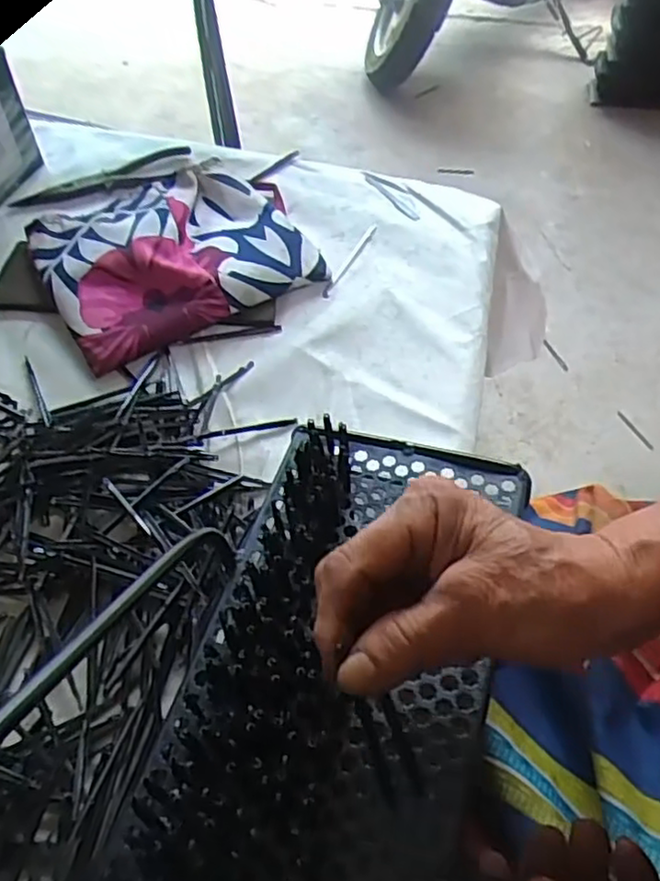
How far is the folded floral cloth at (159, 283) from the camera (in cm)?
63.4
